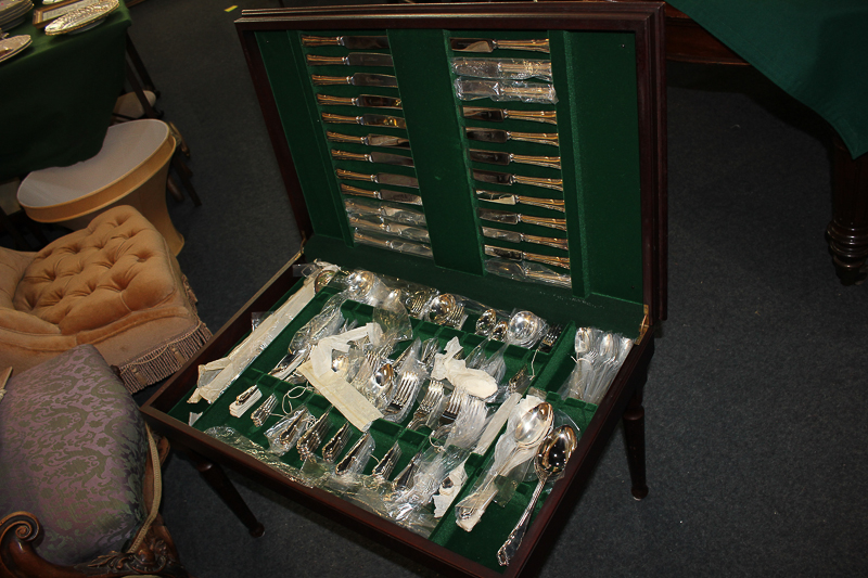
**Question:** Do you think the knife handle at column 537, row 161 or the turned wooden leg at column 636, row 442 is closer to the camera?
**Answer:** knife handle

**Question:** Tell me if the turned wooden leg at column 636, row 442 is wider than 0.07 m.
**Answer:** No

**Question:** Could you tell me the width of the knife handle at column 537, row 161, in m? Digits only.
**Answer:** 0.02

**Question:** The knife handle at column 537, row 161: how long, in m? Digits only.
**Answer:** 0.11

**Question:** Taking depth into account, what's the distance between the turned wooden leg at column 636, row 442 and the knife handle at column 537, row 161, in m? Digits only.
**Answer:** 0.82

